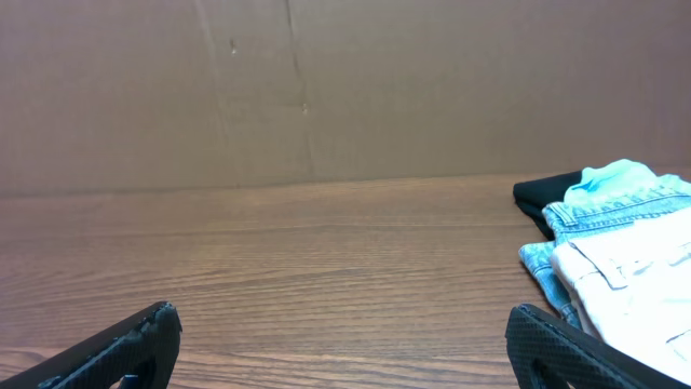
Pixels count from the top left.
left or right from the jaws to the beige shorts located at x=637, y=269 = right
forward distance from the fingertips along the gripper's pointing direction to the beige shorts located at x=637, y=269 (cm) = 17.6
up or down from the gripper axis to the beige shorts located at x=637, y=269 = down
